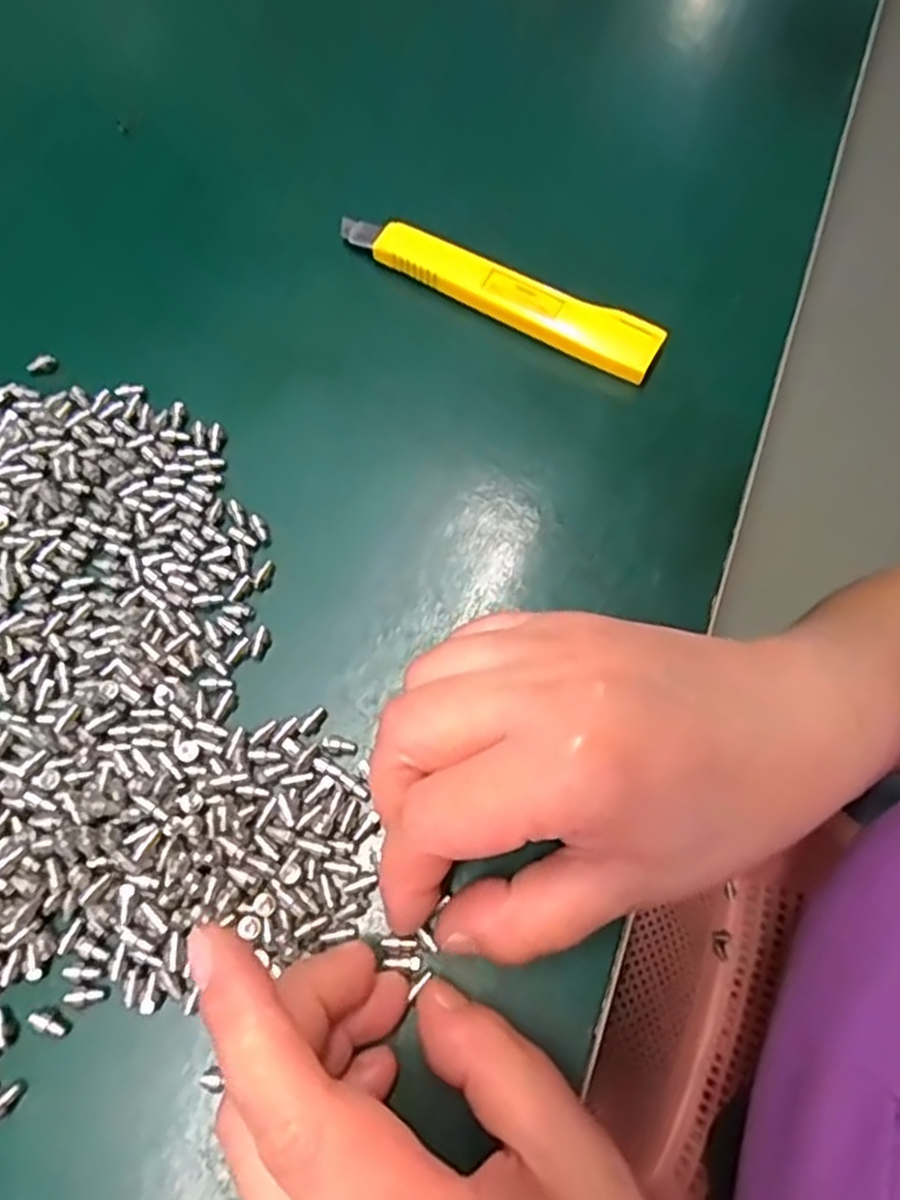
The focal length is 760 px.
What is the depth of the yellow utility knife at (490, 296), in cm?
28.6
